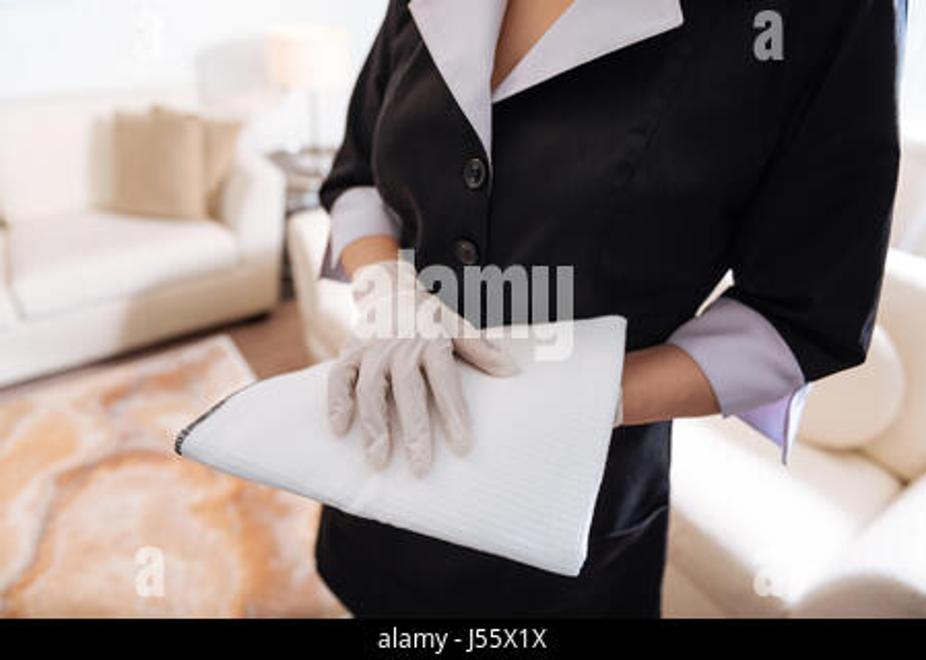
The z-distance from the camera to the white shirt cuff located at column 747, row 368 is 65.2 cm.
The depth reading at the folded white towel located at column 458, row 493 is 57.4 cm.
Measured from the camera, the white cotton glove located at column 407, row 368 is 63.0 cm away.
